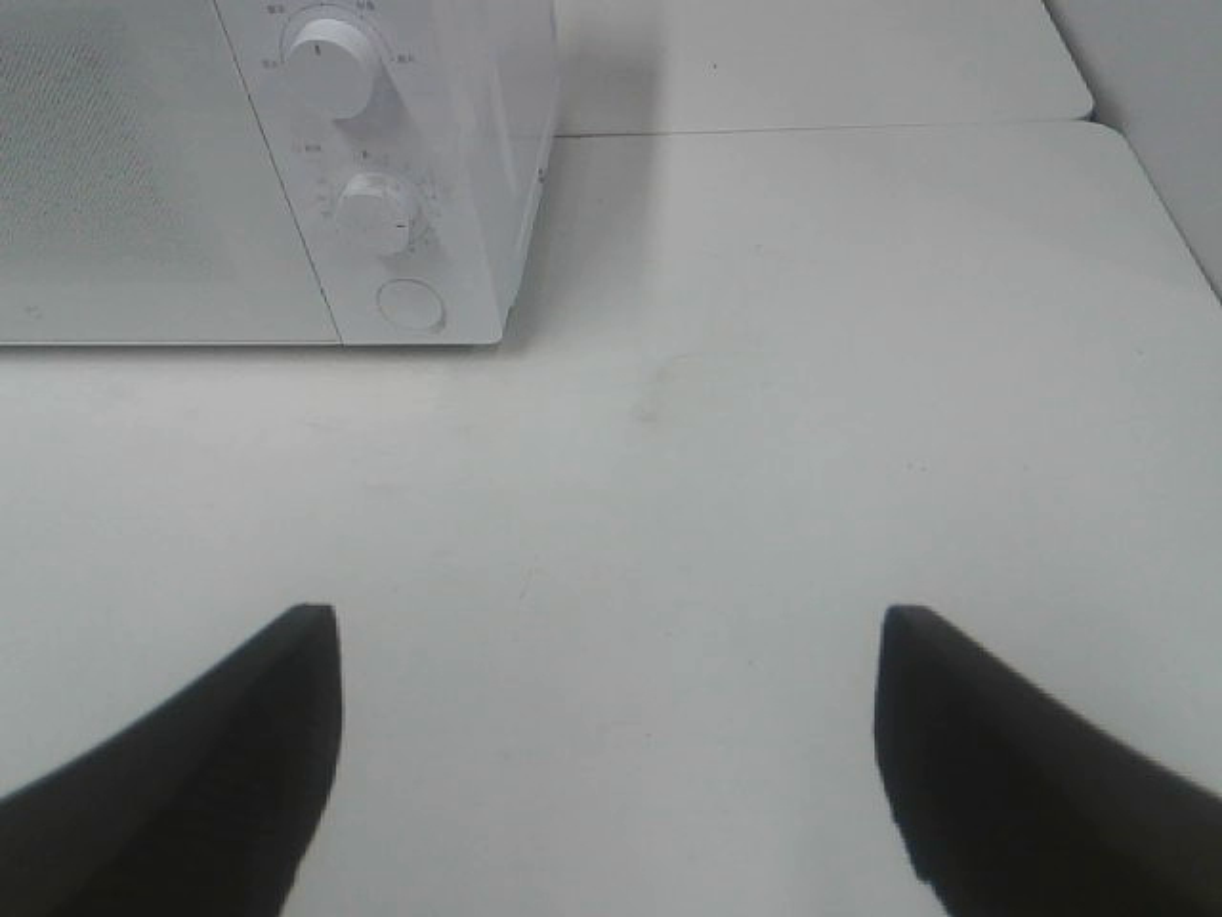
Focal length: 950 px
Question: Ignore everything else; how wide is the dial at <375, 211>? Reply in plain English.
Answer: It measures about 3.5 centimeters.

Question: How much is the width of the round button at <409, 304>? Reply in plain English.
Answer: Roughly 3.6 centimeters.

Question: Camera distance of the round button at <409, 304>? Reply in plain English.
Answer: Maybe 51.6 centimeters.

